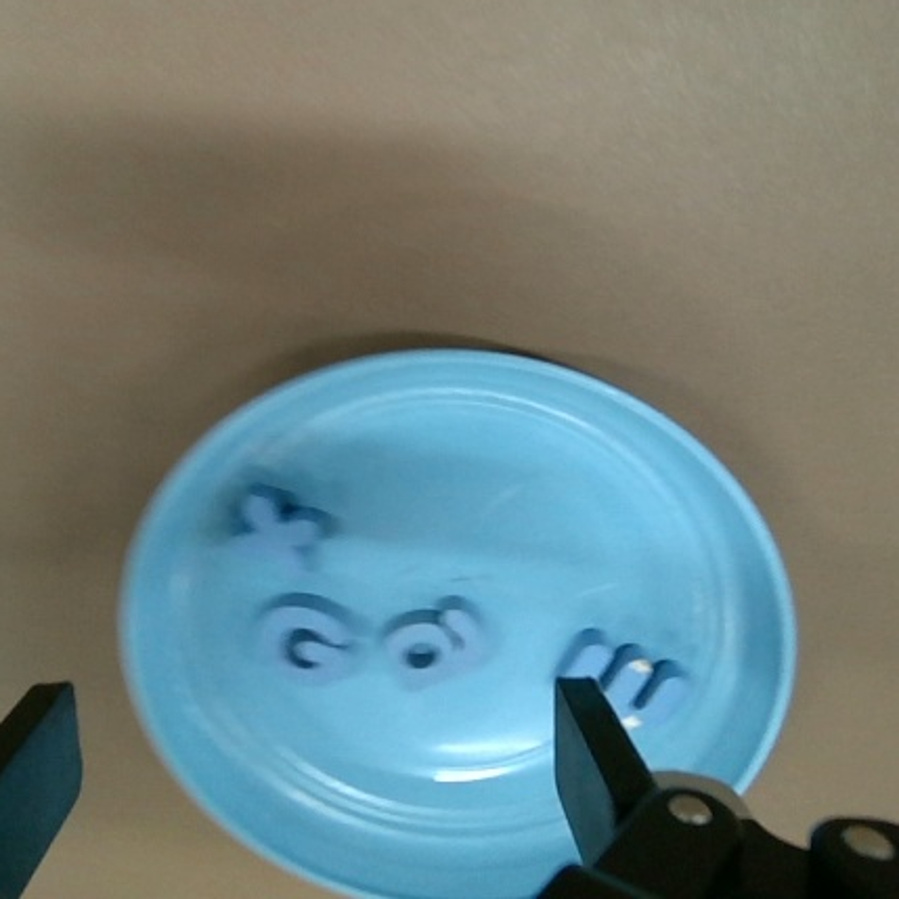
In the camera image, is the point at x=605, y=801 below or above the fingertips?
below
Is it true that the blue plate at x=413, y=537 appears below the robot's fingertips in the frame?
no
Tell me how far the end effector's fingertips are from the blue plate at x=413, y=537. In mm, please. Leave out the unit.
93
